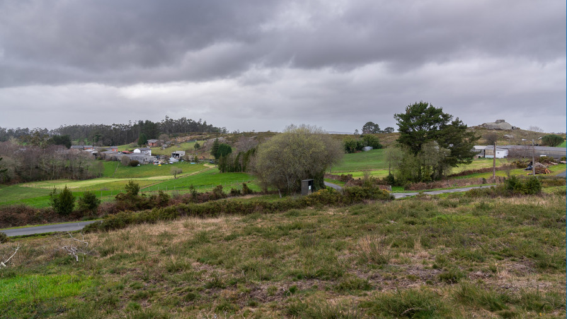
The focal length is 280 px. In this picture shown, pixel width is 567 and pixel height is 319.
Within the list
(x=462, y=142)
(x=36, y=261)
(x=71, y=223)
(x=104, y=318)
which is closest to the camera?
(x=104, y=318)

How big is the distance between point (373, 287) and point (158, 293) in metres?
5.76

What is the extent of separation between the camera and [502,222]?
12711 mm

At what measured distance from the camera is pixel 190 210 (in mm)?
23359

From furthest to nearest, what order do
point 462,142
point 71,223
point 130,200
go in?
point 462,142, point 130,200, point 71,223

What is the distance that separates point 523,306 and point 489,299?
1.69 ft

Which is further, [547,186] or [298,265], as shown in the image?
[547,186]

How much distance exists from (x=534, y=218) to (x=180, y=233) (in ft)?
58.4

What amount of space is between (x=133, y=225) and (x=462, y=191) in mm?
32000

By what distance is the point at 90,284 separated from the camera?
342 inches

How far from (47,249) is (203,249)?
27.8 feet

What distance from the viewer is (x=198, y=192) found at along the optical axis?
137 ft

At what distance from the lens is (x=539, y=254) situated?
8.14m

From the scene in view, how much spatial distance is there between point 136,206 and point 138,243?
21.9 m

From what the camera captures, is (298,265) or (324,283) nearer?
(324,283)

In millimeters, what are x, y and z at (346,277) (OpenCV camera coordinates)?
(1702, 3208, 7707)

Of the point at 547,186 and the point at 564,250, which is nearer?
the point at 564,250

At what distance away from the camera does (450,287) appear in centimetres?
654

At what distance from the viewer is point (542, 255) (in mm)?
7957

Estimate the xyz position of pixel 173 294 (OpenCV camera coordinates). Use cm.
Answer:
(-297, 364, 767)

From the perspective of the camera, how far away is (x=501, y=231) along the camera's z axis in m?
11.2

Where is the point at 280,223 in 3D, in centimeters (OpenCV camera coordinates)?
(-17, 387, 1717)

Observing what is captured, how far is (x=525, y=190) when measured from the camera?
21.1 m
